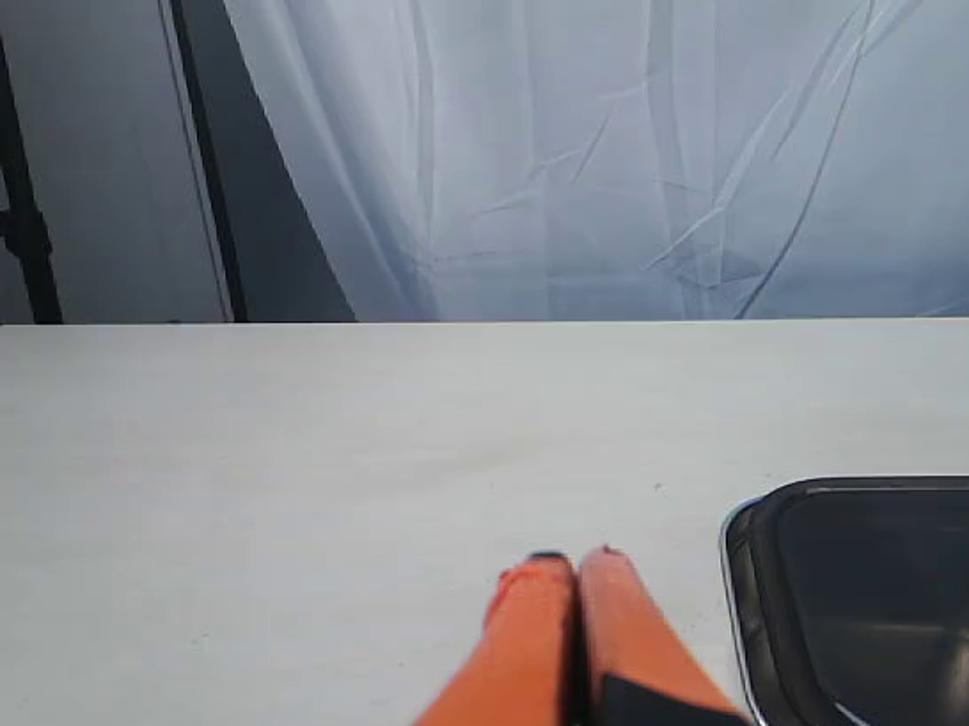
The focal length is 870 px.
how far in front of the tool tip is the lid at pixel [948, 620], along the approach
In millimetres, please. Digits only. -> 164
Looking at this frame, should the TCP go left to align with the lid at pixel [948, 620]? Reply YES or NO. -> NO
